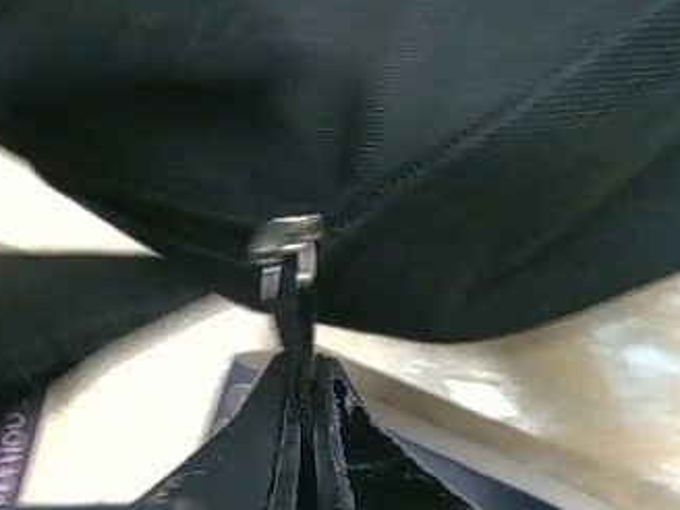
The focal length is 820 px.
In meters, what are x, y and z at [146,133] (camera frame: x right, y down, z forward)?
(-0.038, -0.024, 0.160)

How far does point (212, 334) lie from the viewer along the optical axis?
218 millimetres

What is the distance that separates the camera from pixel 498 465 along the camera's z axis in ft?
0.566

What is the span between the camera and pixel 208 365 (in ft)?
0.710

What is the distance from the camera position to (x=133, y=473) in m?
0.228

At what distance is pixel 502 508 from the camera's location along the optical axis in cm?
16.8

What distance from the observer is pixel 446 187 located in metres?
0.136

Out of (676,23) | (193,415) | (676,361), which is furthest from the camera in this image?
(193,415)

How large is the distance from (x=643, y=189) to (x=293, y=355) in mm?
71

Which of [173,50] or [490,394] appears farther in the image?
[490,394]

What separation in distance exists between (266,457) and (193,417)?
130 mm

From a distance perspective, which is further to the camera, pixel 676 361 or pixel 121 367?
pixel 121 367

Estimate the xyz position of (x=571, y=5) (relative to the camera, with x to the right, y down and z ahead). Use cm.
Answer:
(4.1, -4.4, 14.6)

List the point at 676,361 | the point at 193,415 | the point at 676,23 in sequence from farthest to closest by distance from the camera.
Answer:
1. the point at 193,415
2. the point at 676,361
3. the point at 676,23

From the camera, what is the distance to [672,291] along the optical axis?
0.578ft

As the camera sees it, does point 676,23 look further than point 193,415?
No

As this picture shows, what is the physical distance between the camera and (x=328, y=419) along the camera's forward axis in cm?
10.8

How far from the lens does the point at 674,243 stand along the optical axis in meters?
0.155

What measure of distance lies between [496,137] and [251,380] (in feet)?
0.326

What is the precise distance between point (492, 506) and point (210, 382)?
0.273ft

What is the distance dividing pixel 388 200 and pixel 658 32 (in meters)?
0.050

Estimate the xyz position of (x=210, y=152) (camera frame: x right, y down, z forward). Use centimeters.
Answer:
(-2.5, -1.9, 15.4)
